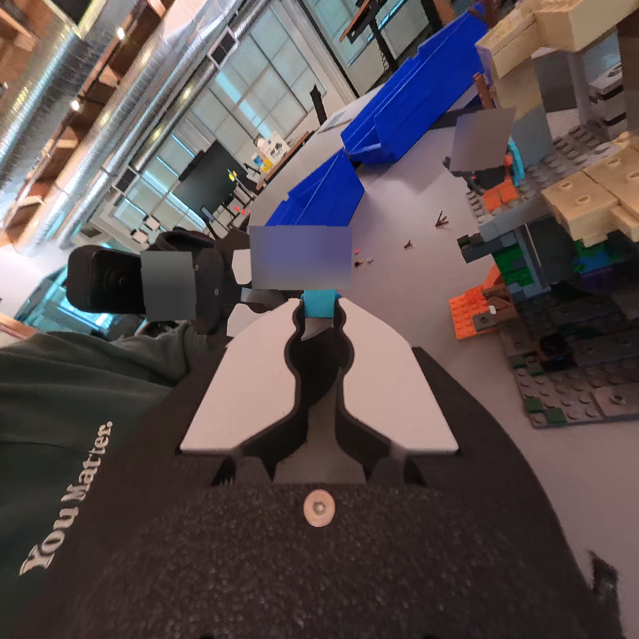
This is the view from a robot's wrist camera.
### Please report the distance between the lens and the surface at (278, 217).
Somewhere near 691 millimeters.

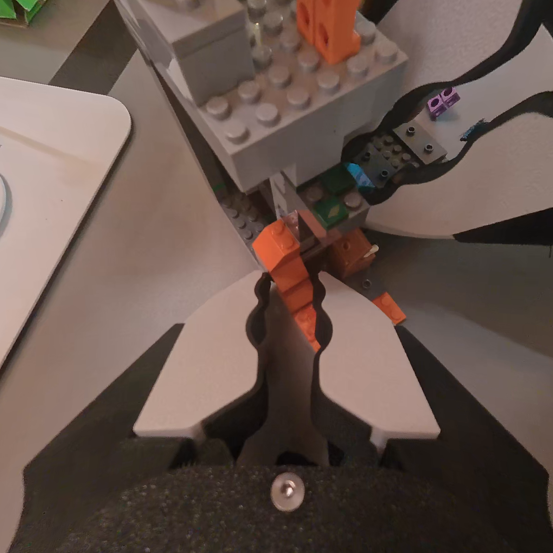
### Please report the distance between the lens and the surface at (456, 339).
Somewhere near 135 millimeters.

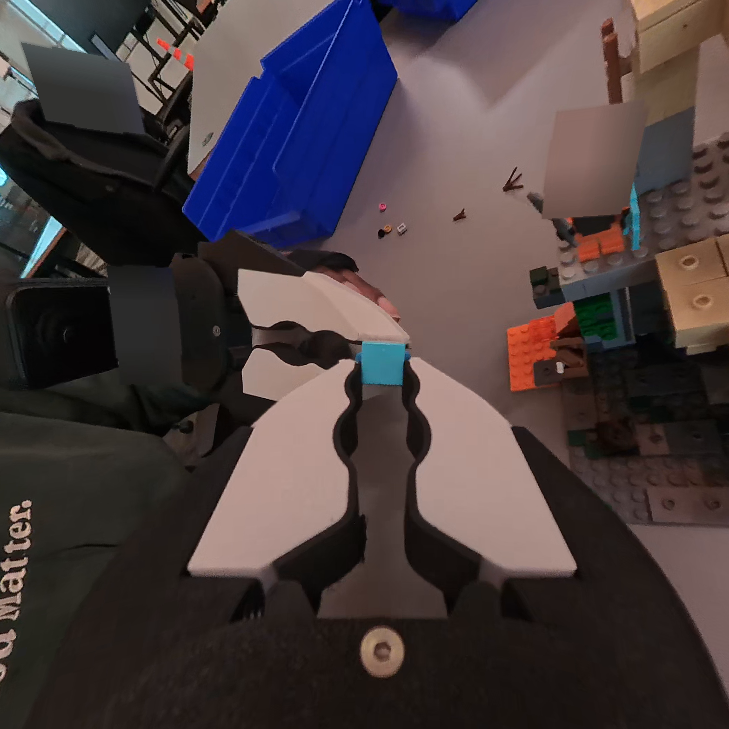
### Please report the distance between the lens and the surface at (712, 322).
Somewhere near 112 millimeters.

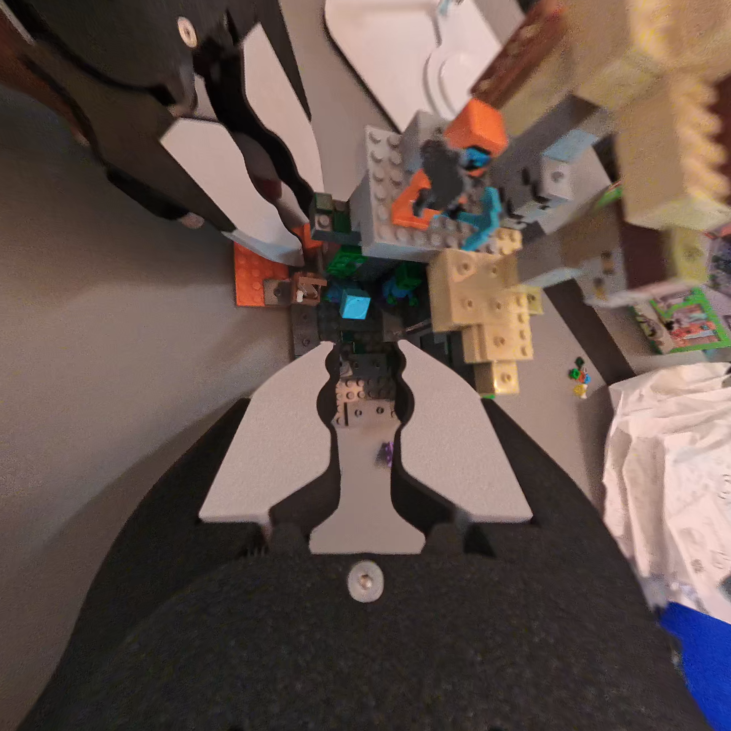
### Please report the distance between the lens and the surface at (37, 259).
Somewhere near 153 millimeters.

